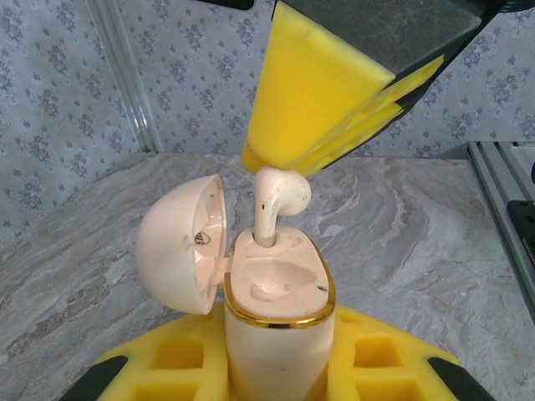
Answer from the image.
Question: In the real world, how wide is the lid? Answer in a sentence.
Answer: The lid has a width of 0.021 m.

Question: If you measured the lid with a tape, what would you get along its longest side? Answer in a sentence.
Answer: End to end, the lid spans about 0.031 m.

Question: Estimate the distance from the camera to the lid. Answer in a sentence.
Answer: The distance between the camera and the lid comes out to 0.069 m.

